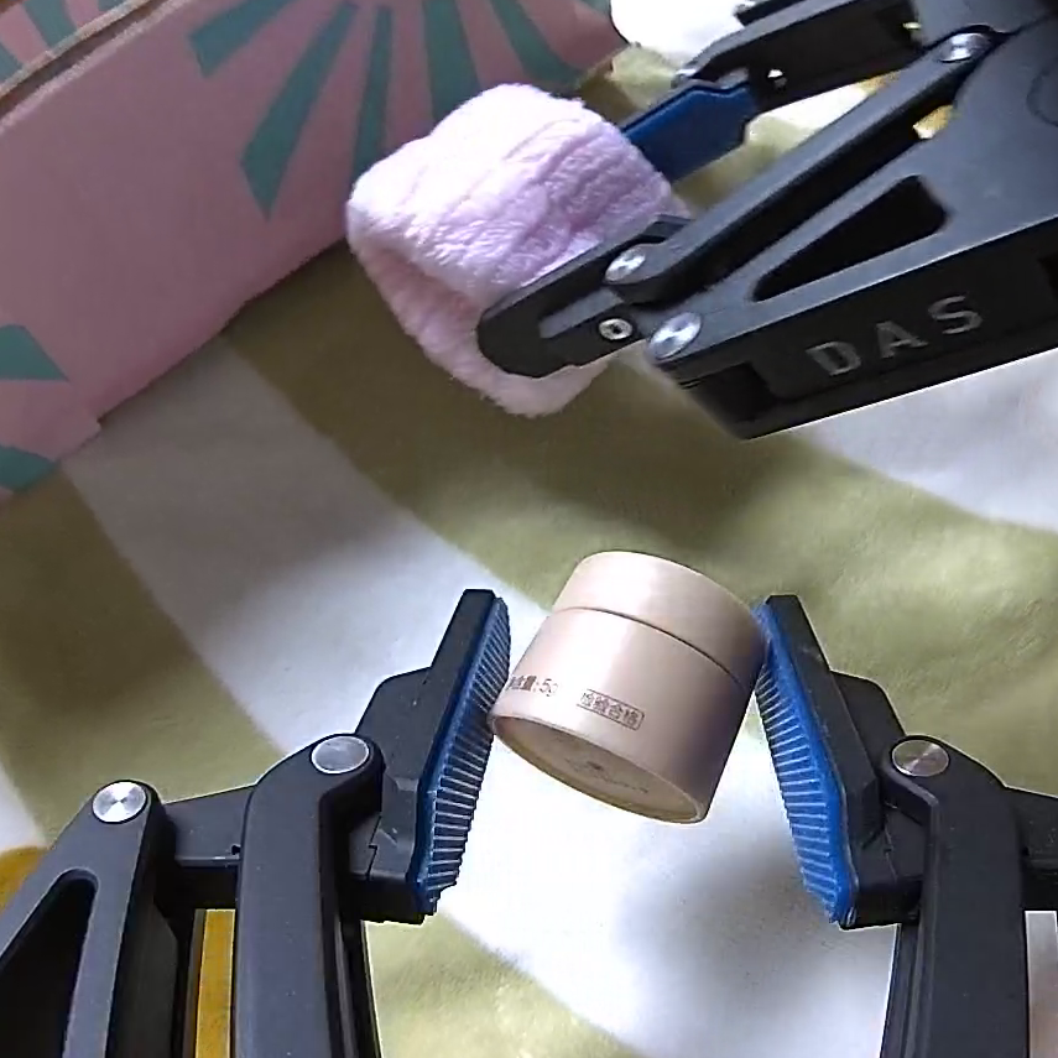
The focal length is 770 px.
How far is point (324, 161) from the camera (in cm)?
20.6
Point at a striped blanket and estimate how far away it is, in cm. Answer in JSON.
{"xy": [634, 1041], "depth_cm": 10.8}
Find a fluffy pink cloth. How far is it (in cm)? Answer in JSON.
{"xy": [524, 181], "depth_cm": 15.0}
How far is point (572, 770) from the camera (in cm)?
10.5
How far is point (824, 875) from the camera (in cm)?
7.1
